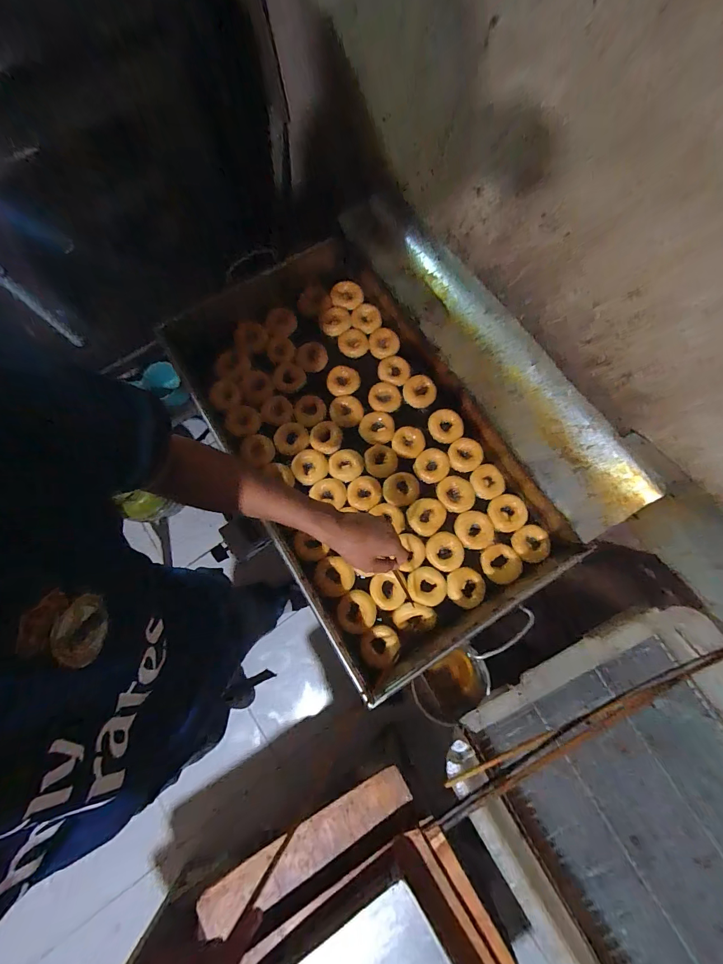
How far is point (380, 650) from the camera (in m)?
0.698
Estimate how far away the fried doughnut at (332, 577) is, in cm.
73.3
